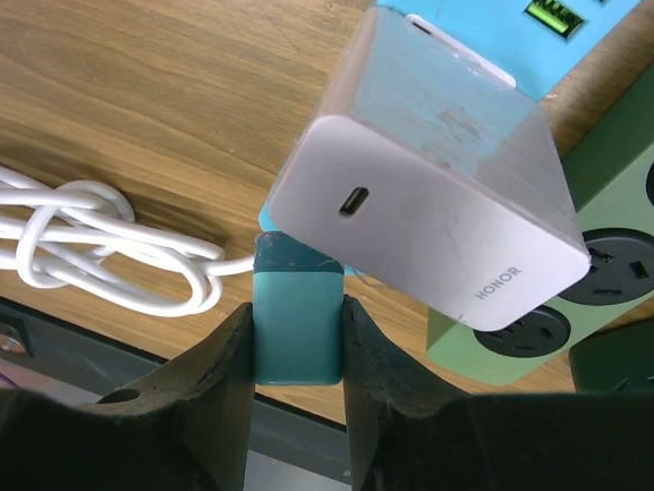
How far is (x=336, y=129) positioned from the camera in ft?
0.252

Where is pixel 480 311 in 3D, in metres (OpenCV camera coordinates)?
(0.033, 0.014, 0.096)

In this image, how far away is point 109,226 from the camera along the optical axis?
206 mm

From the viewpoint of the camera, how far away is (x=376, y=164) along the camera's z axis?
79 mm

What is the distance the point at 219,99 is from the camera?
17.1 cm

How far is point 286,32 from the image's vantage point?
0.147 meters

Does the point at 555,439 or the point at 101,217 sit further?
the point at 101,217

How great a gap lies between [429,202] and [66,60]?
0.166 meters

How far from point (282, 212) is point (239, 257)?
0.155 m

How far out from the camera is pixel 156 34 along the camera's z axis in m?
0.157

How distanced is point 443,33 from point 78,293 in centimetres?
30.2

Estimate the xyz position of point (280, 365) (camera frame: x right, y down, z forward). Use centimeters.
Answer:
(-1.3, 3.4, 12.6)

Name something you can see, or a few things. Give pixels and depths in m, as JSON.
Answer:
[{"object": "teal plug", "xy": [298, 321], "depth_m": 0.129}, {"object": "white charger", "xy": [439, 191], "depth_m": 0.080}, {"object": "blue strip", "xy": [461, 9], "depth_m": 0.107}, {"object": "green strip", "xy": [620, 191], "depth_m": 0.130}]

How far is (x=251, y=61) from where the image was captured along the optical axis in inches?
6.21

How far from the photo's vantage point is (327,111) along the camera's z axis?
77 millimetres

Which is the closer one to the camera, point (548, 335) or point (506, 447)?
point (506, 447)

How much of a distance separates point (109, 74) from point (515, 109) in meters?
0.150

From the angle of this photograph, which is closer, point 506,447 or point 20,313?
point 506,447
